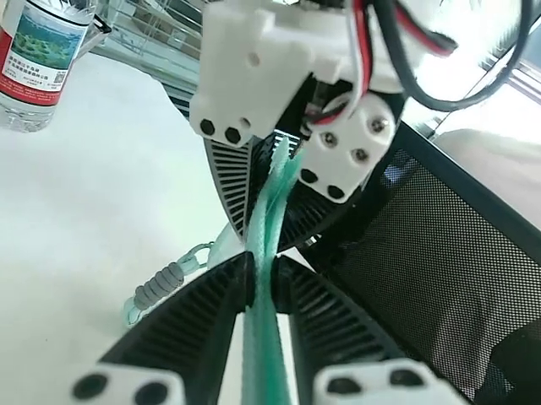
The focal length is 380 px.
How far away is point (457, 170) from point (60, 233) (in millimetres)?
542

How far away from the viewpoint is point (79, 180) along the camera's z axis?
387 millimetres

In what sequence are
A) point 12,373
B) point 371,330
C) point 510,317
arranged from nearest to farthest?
point 371,330 < point 12,373 < point 510,317

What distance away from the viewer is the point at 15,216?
30.6 cm

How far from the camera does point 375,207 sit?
701 mm

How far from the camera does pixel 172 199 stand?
0.468 metres

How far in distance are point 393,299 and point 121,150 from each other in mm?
508

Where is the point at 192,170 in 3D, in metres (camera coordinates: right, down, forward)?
(-0.127, -0.047, 0.558)

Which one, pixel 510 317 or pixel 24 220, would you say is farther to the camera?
pixel 510 317

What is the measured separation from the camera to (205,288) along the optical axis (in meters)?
0.108

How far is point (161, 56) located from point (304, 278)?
82.7cm

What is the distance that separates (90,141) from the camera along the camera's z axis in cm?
45.2

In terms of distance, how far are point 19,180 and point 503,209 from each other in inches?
23.47

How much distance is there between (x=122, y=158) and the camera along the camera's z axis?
46.5 cm

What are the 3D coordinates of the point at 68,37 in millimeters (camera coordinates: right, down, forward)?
(-182, -143, 330)

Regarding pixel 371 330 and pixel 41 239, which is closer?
pixel 371 330

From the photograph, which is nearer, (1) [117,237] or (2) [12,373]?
(2) [12,373]

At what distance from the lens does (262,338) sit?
0.378ft

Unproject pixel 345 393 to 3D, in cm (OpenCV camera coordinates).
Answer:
(1.3, 3.7, 7.3)

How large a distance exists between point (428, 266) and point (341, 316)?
604 mm

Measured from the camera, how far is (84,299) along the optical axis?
28.8 cm

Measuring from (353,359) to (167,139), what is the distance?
1.806 feet

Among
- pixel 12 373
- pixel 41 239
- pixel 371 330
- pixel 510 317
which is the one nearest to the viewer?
pixel 371 330
